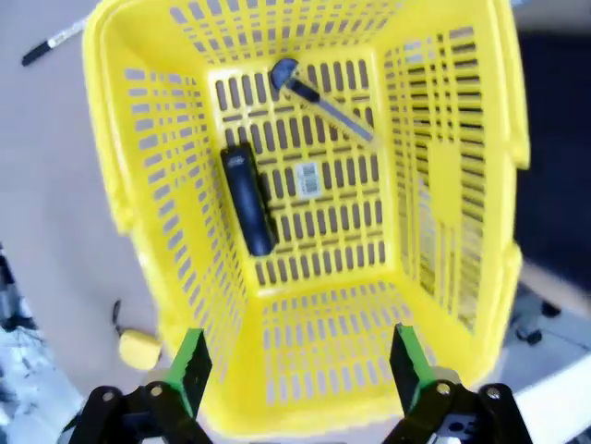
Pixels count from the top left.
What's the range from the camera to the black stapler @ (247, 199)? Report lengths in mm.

321

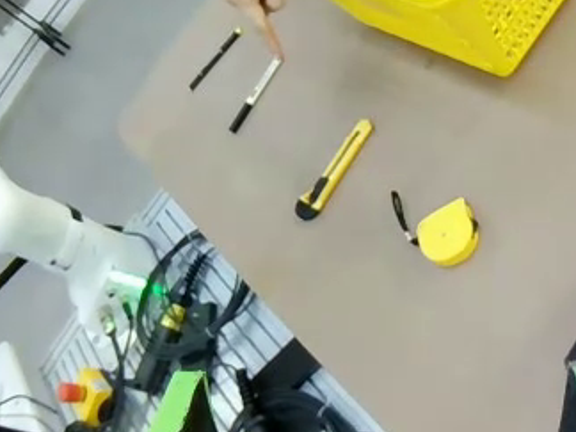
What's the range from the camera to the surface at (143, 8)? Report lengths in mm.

3515

